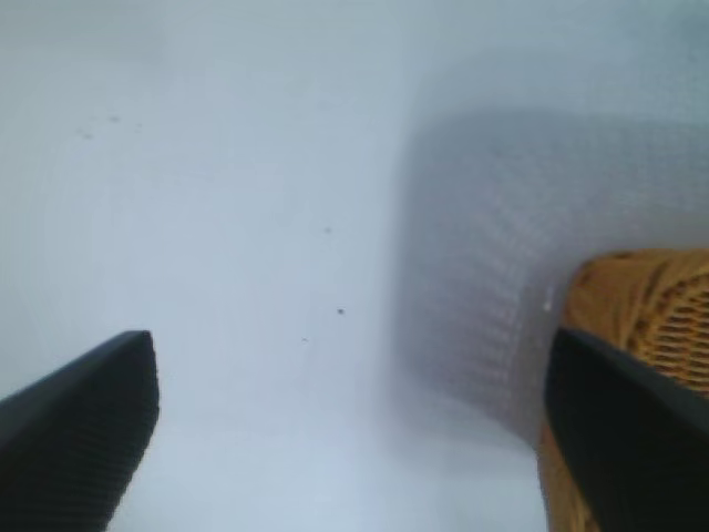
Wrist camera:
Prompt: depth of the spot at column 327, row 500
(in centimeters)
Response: 32.1 cm.

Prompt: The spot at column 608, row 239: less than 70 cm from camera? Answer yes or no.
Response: Yes.

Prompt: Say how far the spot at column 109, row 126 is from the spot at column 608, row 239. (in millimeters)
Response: 247 mm.

